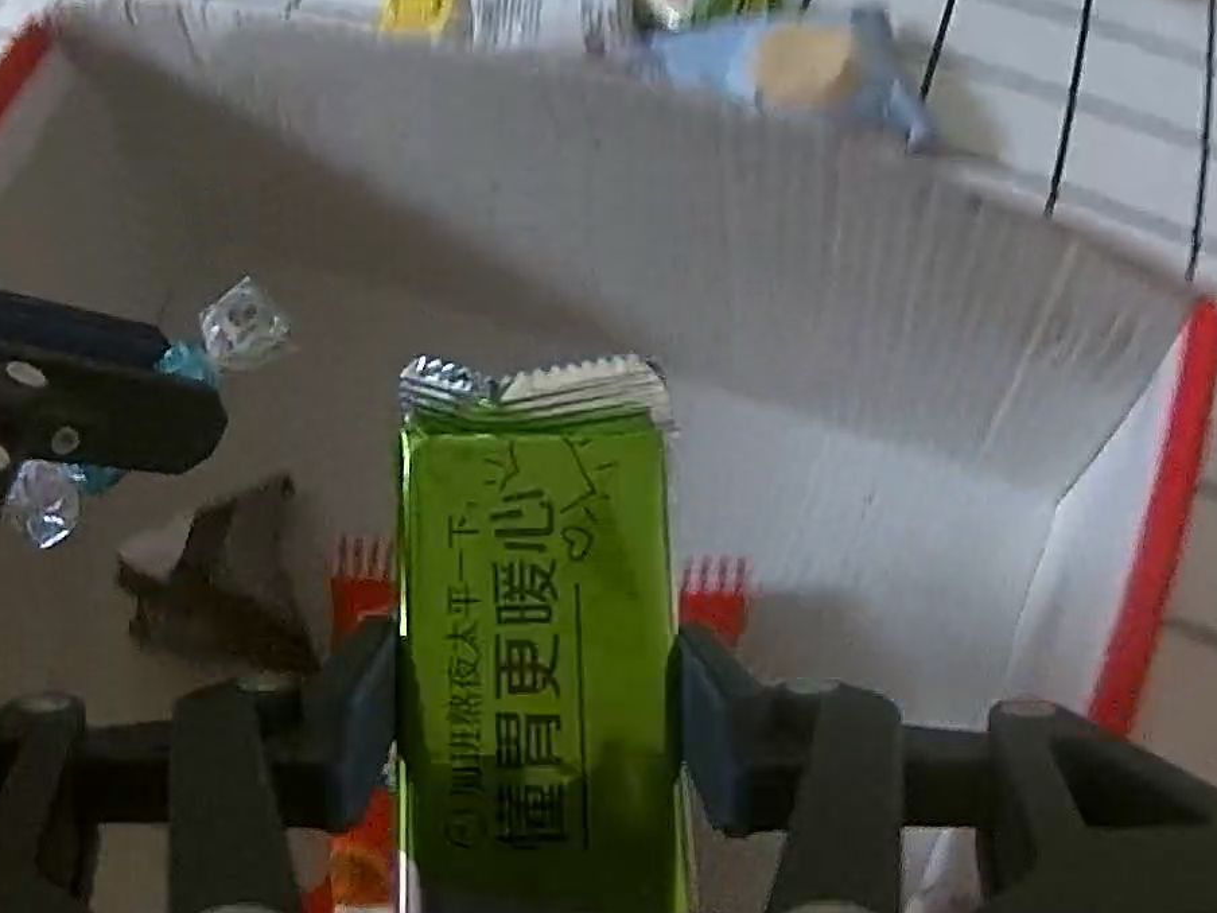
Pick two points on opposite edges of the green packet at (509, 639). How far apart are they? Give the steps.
Real size ≈ 3.6 cm
Endpoints: (404, 639), (672, 639)
Apparent size = 672 - 404 = 268 px
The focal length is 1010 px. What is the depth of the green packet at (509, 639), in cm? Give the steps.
Depth = focal length × real size / apparent size = 1010 × 3.6 / 268 = 13.6 cm
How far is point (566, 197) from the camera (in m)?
0.21
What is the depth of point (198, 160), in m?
0.27
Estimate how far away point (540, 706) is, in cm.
12.9
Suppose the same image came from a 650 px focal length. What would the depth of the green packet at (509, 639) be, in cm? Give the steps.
Depth = focal length × real size / apparent size = 650 × 3.6 / 268 = 8.7 cm
